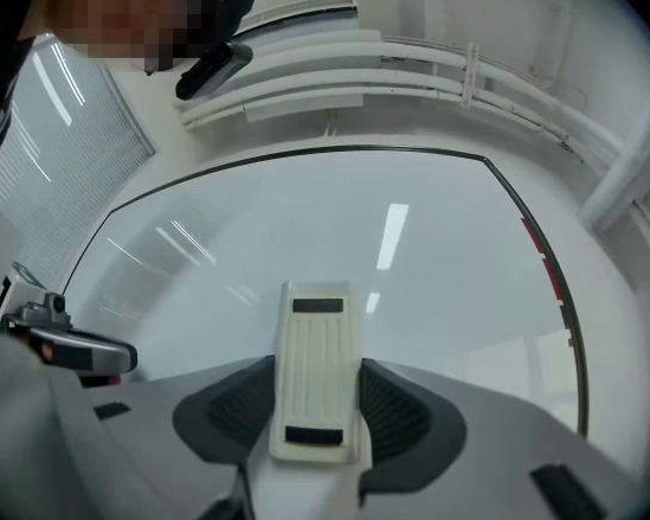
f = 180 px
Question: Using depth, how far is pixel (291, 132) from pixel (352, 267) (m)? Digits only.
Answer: 1.509

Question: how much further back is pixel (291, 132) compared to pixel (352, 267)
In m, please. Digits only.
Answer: 1.078

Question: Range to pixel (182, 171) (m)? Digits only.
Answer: 1.086

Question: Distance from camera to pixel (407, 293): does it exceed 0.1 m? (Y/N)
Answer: Y

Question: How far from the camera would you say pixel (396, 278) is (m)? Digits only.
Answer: 0.152

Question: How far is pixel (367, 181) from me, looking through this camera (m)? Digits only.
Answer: 0.235

